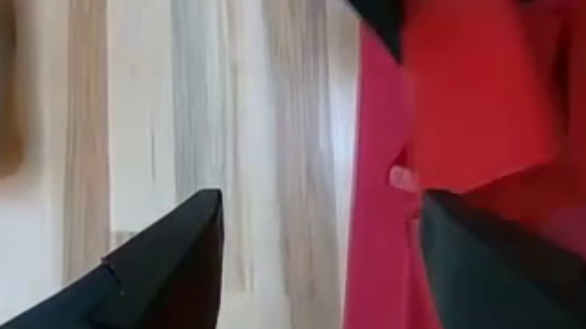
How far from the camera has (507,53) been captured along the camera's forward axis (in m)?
0.146

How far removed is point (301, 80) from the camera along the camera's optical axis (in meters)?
0.278

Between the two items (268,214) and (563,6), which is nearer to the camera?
(563,6)

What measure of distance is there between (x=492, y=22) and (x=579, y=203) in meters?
0.099

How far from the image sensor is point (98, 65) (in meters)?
0.325

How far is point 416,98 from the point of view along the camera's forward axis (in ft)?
0.525

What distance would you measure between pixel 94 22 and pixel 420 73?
0.230 meters

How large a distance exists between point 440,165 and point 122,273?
10.3 cm

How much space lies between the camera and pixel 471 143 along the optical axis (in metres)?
0.151

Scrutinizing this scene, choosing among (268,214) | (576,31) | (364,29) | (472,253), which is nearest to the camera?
(472,253)

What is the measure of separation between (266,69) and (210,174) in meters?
0.061

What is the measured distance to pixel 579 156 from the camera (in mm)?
212

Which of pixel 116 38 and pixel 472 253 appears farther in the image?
pixel 116 38

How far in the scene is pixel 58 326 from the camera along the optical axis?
0.197 ft

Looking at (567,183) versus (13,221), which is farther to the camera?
(13,221)

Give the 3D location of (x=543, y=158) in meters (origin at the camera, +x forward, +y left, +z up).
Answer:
(0.141, -0.059, 0.002)

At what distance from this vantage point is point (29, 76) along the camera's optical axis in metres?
0.345

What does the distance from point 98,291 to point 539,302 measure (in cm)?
5.0

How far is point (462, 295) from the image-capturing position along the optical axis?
0.288ft

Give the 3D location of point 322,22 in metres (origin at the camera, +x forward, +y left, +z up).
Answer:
(0.273, -0.014, 0.067)

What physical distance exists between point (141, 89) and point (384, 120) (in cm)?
13.6

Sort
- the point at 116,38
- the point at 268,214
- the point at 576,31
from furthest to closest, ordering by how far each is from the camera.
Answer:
the point at 116,38 → the point at 268,214 → the point at 576,31

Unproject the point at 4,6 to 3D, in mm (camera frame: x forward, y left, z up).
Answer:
(347, 179, 98)
